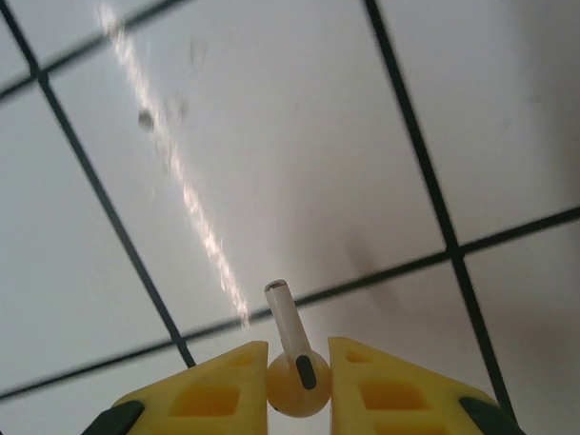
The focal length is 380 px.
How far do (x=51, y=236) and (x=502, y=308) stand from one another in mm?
154

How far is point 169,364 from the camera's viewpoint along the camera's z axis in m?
0.140

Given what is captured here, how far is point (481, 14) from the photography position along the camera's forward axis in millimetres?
98

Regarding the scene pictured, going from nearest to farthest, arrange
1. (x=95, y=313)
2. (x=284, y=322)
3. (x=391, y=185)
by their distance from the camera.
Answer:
(x=284, y=322), (x=391, y=185), (x=95, y=313)

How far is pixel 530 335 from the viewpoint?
0.391ft

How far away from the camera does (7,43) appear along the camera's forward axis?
11.6cm

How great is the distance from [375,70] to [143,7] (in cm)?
6.9

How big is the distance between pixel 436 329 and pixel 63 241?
0.434ft

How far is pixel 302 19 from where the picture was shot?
0.104 m

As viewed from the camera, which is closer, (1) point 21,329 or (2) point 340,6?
(2) point 340,6

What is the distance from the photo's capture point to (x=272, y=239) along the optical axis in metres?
0.122

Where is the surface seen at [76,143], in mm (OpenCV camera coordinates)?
(-70, -24, 122)

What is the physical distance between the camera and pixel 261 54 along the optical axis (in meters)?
0.108

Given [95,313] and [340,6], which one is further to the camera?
[95,313]

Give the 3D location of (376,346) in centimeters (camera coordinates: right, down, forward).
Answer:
(3.0, 4.4, 12.7)

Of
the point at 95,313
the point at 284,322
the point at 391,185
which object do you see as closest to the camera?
the point at 284,322

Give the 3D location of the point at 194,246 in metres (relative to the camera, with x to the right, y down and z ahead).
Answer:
(-0.032, 0.010, 0.126)

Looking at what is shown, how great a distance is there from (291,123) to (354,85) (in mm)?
21

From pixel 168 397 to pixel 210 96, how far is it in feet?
0.272

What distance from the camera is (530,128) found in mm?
104

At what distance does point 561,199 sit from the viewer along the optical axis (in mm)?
107

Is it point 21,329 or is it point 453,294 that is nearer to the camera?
point 453,294

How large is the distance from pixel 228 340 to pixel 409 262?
2.70 inches
